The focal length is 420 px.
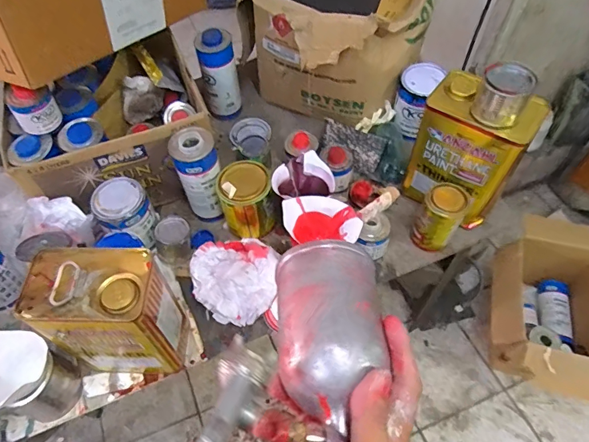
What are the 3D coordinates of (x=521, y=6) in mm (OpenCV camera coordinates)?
(602, -571, 1177)

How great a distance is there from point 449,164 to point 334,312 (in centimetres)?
57.9

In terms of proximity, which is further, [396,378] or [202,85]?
[202,85]

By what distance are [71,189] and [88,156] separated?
0.087m

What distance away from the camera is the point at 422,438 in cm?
130.3

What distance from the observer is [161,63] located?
99.4 centimetres

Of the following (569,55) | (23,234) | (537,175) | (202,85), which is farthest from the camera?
(537,175)

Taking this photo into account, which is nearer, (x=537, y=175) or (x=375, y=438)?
(x=375, y=438)

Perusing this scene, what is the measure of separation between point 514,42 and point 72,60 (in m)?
1.191

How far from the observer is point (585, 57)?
1504 mm

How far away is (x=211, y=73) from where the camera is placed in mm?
956

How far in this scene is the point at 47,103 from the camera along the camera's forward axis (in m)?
0.714

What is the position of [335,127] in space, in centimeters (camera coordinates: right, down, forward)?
(9.0, -21.0, 95.8)

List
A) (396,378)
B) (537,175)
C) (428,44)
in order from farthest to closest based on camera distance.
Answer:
(428,44)
(537,175)
(396,378)

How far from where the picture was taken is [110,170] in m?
0.785

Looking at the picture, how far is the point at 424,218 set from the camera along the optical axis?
2.590 ft

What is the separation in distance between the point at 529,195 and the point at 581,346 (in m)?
0.692

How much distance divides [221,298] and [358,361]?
0.538 m

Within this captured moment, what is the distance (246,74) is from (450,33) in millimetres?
1187

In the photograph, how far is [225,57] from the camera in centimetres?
94.2

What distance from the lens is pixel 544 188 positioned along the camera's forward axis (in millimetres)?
1765

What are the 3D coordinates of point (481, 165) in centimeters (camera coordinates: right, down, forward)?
(31.3, -9.4, 73.9)
